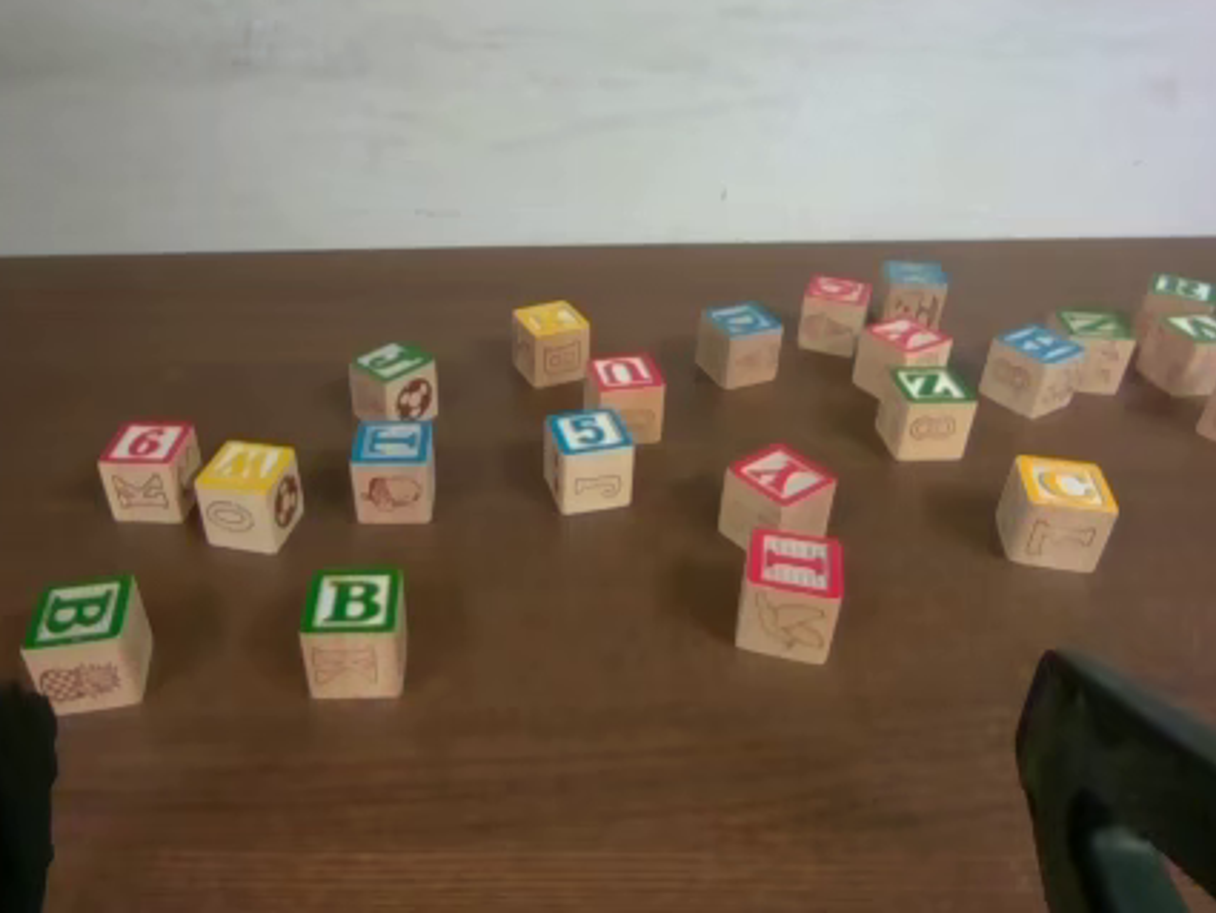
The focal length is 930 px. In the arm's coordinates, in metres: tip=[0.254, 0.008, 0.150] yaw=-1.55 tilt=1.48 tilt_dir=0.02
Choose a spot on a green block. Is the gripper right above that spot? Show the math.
Green block: pixel (350, 608)
Where the gripper would land: below the picture
Offset right in the picture ≈ -0.051 m
Offset up in the picture ≈ 0.156 m
Picture right, in the arm's axes = (cos(yaw), sin(yaw)) = (cos(-1.55), sin(-1.55)) = (0.021, -1.000)
Picture up, in the arm's axes = (-sin(yaw), cos(yaw)) = (1.000, 0.021)
Move = offset right * picture right + offset up * picture up = -0.051 * (0.021, -1.000) + 0.156 * (1.000, 0.021) = (0.155, 0.054) m
New position = tip + move = (0.254, 0.008) + (0.155, 0.054) = (0.409, 0.062) m
Distance to move = sqrt(0.155^2 + 0.054^2) = 0.164 m
Lined up (within 0.02 m)? 0.164 >= 0.02, so no
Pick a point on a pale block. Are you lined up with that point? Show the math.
Pale block: pixel (153, 453)
Where the gripper would land: below the picture
Offset right in the picture ≈ -0.143 m
Offset up in the picture ≈ 0.242 m
Picture right, in the arm's axes = (cos(yaw), sin(yaw)) = (cos(-1.55), sin(-1.55)) = (0.021, -1.000)
Picture up, in the arm's axes = (-sin(yaw), cos(yaw)) = (1.000, 0.021)
Move = offset right * picture right + offset up * picture up = -0.143 * (0.021, -1.000) + 0.242 * (1.000, 0.021) = (0.239, 0.148) m
New position = tip + move = (0.254, 0.008) + (0.239, 0.148) = (0.493, 0.156) m
Distance to move = sqrt(0.239^2 + 0.148^2) = 0.281 m
Lined up (within 0.02 m)? 0.281 >= 0.02, so no
